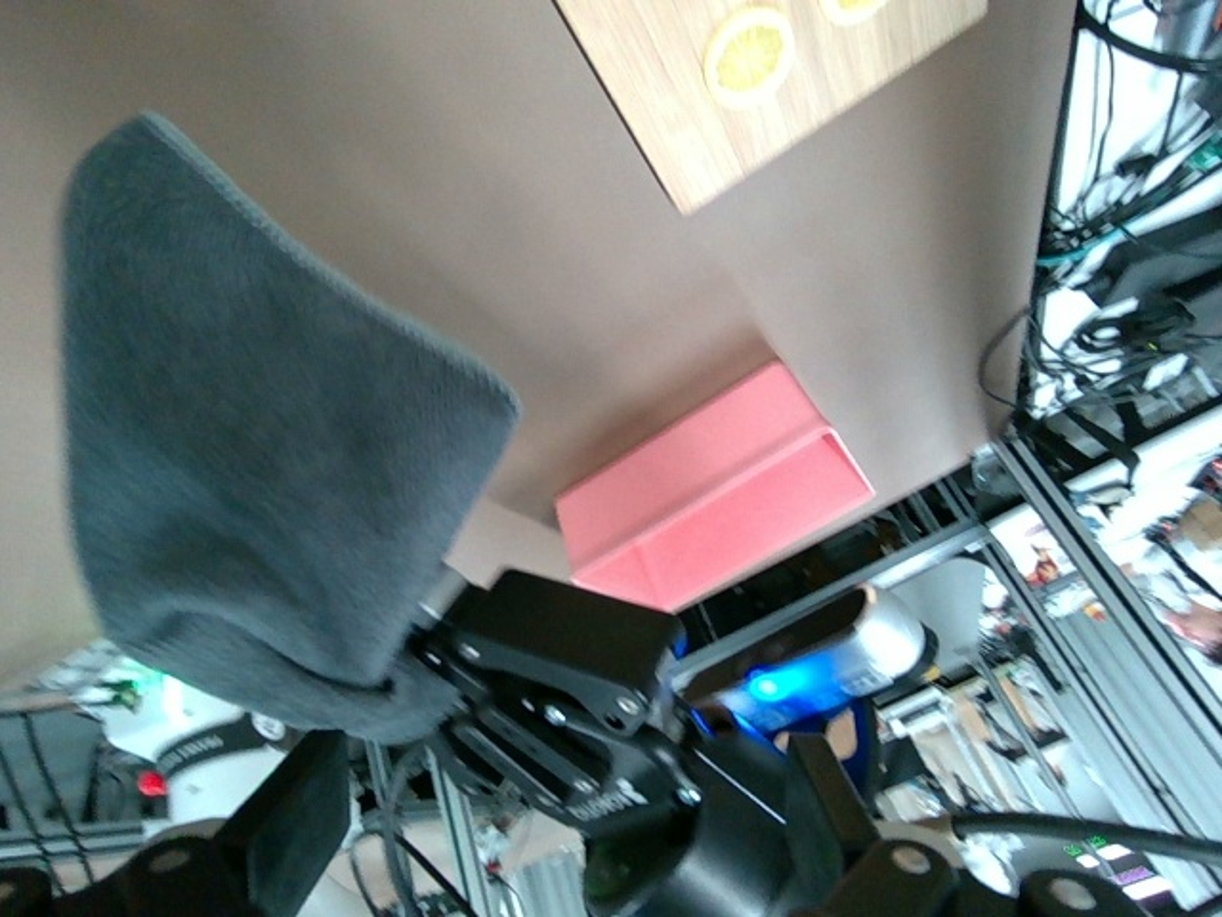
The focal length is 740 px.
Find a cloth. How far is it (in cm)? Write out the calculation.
Position in the image: (287, 447)
Edges: (65, 385), (485, 478)
Apparent span = √((485 - 65)² + (478 - 385)²) = 430 px
True span ≈ 11.0 cm
Depth = focal length × true span / apparent span = 740 × 11.0 / 430 = 18.9 cm
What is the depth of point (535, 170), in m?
0.49
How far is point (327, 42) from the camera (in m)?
0.38
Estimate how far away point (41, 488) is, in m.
0.56
